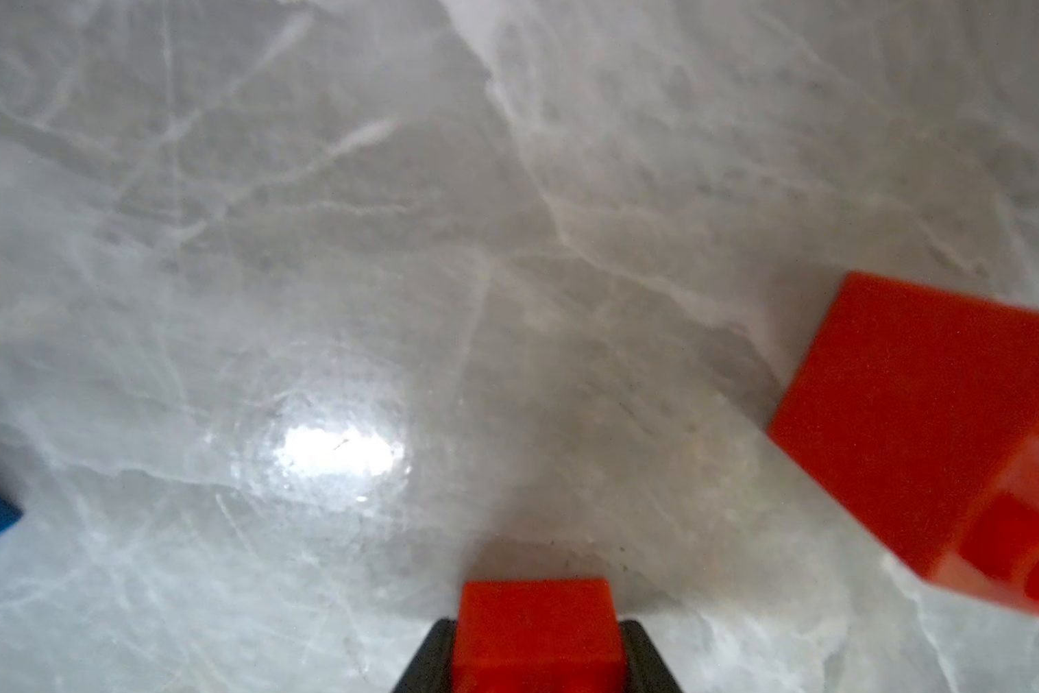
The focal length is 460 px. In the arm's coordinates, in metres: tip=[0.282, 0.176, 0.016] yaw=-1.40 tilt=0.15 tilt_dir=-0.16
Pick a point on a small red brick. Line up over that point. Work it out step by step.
Small red brick: pixel (535, 657)
Where the gripper would land: (539, 646)
Offset right in the picture ≈ -0.001 m
Offset up in the picture ≈ 0.009 m (as if seen from straight overhead; perspective puts the point's pixel below the landing spot)
Picture right, in the arm's axes = (cos(yaw), sin(yaw)) = (cos(-1.40), sin(-1.40)) = (0.170, -0.985)
Picture up, in the arm's axes = (-sin(yaw), cos(yaw)) = (0.985, 0.170)
Move = offset right × picture right + offset up × picture up = -0.001 × (0.170, -0.985) + 0.009 × (0.985, 0.170) = (0.009, 0.003) m
Goal = tip + move = (0.282, 0.176) + (0.009, 0.003) = (0.291, 0.179) m
Distance to move = √(0.009² + 0.003²) = 0.009 m
Lined up to begin with (within 0.02 m)? 0.009 < 0.02, so yes
